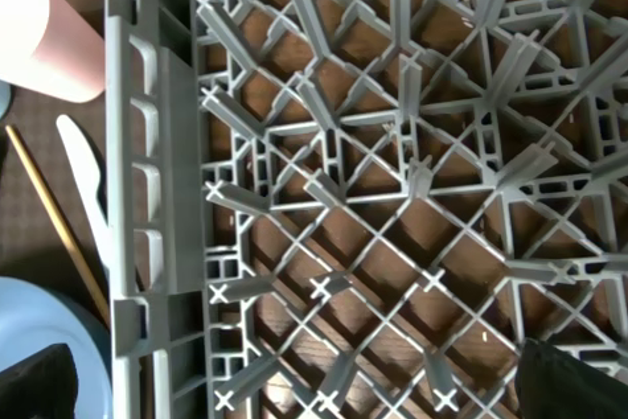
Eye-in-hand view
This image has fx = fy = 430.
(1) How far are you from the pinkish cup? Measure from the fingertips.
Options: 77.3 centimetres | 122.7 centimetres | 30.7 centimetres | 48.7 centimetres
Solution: 30.7 centimetres
